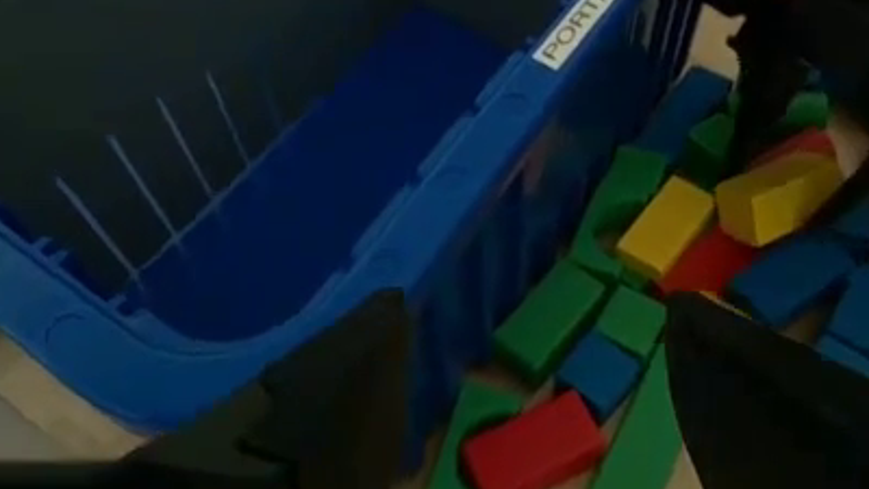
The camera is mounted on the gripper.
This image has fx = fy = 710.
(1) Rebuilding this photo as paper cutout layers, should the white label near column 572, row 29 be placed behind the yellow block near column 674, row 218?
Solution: no
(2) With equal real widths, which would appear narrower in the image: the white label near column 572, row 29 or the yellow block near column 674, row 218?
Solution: the yellow block
